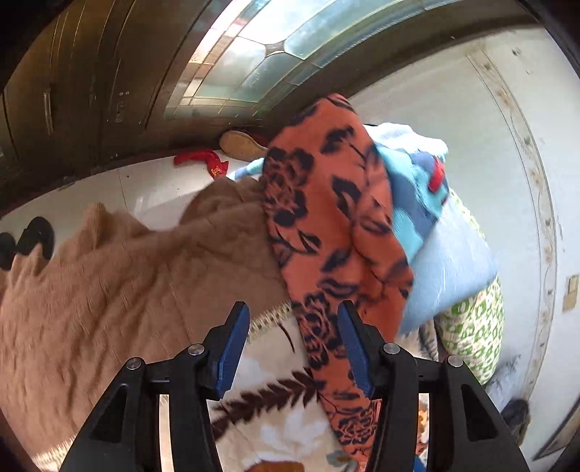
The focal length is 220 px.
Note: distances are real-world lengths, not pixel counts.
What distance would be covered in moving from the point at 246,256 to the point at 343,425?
8.89 inches

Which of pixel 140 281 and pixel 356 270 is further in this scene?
pixel 356 270

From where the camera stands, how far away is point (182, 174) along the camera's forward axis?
0.760m

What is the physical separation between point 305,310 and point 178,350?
0.380 ft

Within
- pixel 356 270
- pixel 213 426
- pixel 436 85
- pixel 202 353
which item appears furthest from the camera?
pixel 436 85

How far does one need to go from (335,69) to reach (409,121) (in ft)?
1.105

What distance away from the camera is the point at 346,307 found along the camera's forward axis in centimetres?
10.6

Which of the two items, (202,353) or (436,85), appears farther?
(436,85)

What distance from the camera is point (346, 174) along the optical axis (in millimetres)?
181

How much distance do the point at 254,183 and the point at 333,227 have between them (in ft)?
0.325

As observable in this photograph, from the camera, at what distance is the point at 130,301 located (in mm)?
117

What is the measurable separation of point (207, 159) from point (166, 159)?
167 mm

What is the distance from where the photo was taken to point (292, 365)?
0.195 m

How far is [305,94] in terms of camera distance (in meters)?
0.726

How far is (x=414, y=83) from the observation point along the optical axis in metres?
0.603

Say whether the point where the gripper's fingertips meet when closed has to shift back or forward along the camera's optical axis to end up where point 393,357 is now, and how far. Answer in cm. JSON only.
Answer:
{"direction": "back", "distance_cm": 6.1}

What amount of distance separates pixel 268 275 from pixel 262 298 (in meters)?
0.022

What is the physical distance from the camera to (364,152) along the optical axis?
17.6cm

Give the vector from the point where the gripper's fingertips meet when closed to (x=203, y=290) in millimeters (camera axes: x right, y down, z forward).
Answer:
(-64, -3, 27)

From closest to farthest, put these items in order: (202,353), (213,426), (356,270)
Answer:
(202,353), (213,426), (356,270)

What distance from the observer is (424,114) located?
63.7 cm

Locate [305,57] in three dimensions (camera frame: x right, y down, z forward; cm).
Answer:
(4.7, -59.1, 53.0)

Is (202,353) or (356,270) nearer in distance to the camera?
(202,353)

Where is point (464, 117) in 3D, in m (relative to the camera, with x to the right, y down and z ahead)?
(0.627, -0.467, 0.540)

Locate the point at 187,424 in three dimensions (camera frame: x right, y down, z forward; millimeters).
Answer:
(-28, 48, 42)

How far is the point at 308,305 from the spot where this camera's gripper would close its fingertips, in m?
0.075

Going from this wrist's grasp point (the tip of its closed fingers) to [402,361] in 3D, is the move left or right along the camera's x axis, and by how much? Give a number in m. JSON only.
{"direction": "right", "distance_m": 0.040}
